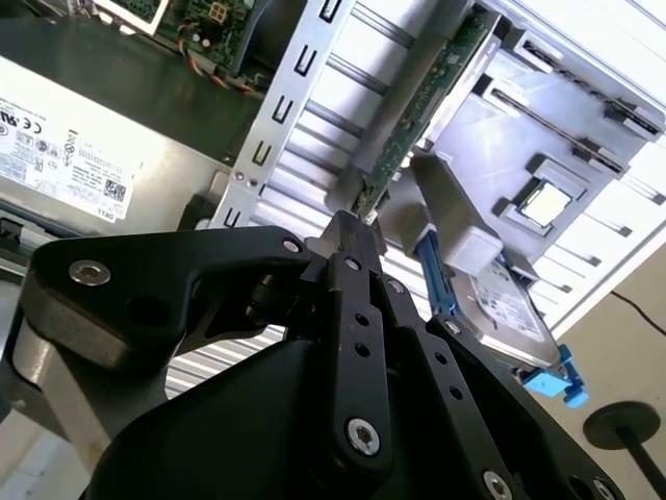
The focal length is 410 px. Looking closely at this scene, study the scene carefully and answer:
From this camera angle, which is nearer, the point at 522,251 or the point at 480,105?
the point at 480,105

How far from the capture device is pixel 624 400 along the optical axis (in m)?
1.732

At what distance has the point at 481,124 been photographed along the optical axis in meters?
0.339

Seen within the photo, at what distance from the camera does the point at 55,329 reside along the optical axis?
65 millimetres

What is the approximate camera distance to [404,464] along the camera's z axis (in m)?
0.070

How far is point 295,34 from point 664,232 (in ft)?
1.384

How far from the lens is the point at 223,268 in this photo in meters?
0.088

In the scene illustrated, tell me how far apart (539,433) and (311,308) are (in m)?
0.058

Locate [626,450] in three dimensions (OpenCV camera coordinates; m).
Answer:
(1.386, 0.944, 1.914)

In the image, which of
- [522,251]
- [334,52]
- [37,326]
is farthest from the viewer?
[522,251]

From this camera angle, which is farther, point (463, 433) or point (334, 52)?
point (334, 52)

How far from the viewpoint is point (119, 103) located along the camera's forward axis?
200 millimetres

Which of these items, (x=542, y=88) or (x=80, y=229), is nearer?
(x=80, y=229)

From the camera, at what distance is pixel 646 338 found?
60.79 inches

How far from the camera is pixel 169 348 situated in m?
0.068

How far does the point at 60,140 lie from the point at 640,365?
2.037m

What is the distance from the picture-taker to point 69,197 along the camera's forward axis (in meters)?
0.216

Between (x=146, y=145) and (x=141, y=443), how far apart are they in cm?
17.8

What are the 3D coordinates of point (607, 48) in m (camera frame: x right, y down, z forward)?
(0.213, -0.155, 0.315)

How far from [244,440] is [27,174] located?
8.55 inches

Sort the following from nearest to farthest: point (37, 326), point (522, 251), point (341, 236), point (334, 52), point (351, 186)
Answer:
point (37, 326), point (341, 236), point (334, 52), point (351, 186), point (522, 251)

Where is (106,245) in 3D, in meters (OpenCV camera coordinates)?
(-0.043, -0.001, 0.077)

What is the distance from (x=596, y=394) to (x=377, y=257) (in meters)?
2.012
